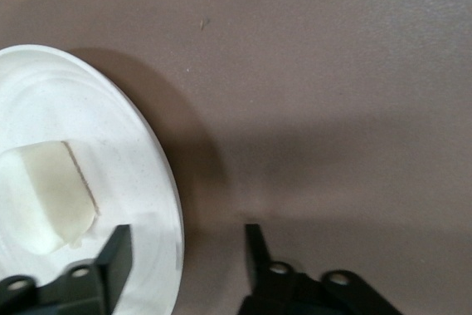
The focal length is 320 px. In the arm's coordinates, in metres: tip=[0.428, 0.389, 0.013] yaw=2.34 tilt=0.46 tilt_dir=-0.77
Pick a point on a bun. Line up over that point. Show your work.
Bun: at (44, 196)
Where the gripper would land: (187, 239)
Error right in the picture ~ -0.080 m
Error up in the picture ~ 0.018 m
Picture right, in the arm's axes = (cos(yaw), sin(yaw)) = (cos(2.34), sin(2.34)) = (-0.696, 0.718)
Picture up, in the arm's axes = (-sin(yaw), cos(yaw)) = (-0.718, -0.696)
Move = error right * picture right + error up * picture up = -0.080 * (-0.696, 0.718) + 0.018 * (-0.718, -0.696) = (0.043, -0.070) m
Goal = tip + move = (0.428, 0.389) + (0.043, -0.070) = (0.471, 0.319) m
Length of the move = sqrt(0.043**2 + (-0.070)**2) = 0.082 m
Already lined up (within 0.02 m)? 0.082 >= 0.02, so no
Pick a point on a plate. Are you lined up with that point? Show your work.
Plate: at (131, 138)
Where the gripper would land: (187, 239)
Error right in the picture ~ -0.036 m
Error up in the picture ~ 0.049 m
Picture right, in the arm's axes = (cos(yaw), sin(yaw)) = (cos(2.34), sin(2.34)) = (-0.696, 0.718)
Picture up, in the arm's axes = (-sin(yaw), cos(yaw)) = (-0.718, -0.696)
Move = error right * picture right + error up * picture up = -0.036 * (-0.696, 0.718) + 0.049 * (-0.718, -0.696) = (-0.010, -0.060) m
Goal = tip + move = (0.428, 0.389) + (-0.010, -0.060) = (0.418, 0.329) m
Length of the move = sqrt((-0.010)**2 + (-0.060)**2) = 0.061 m
Lined up (within 0.02 m)? 0.061 >= 0.02, so no
